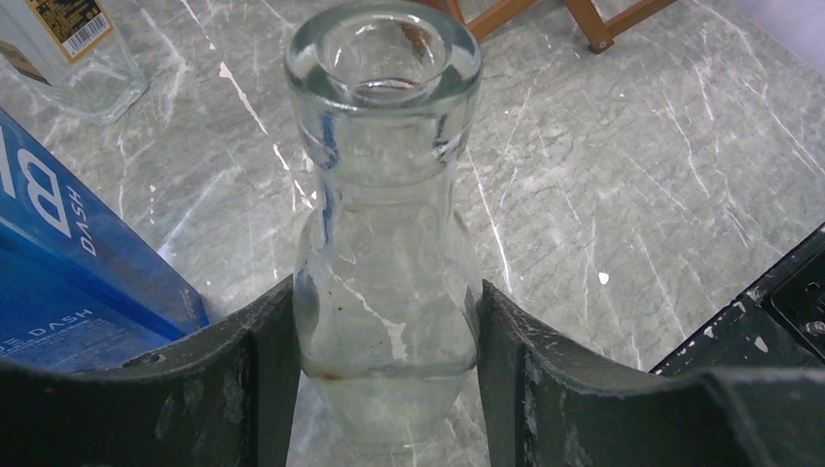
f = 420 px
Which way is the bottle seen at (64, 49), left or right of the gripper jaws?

left

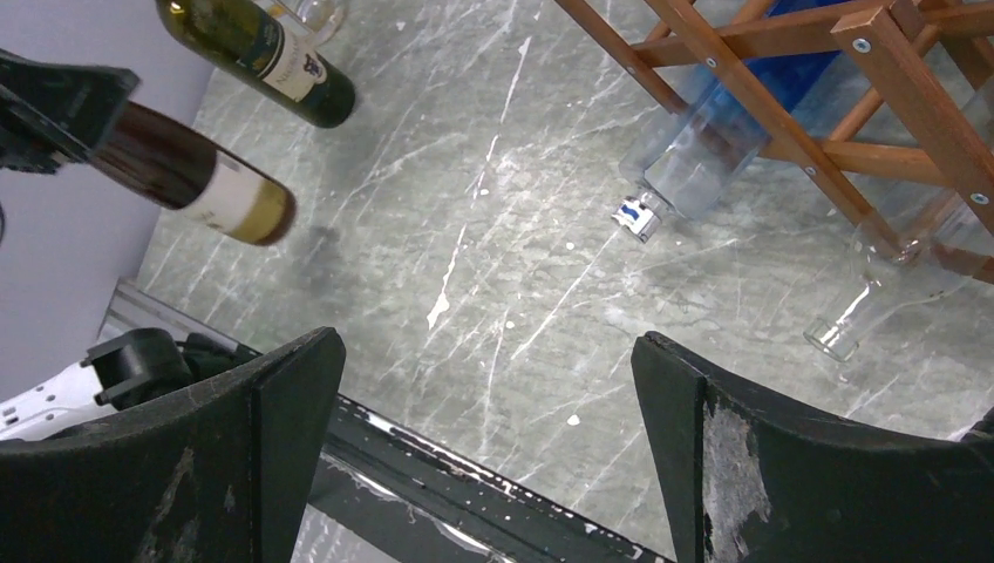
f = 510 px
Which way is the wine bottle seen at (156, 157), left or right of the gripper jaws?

left

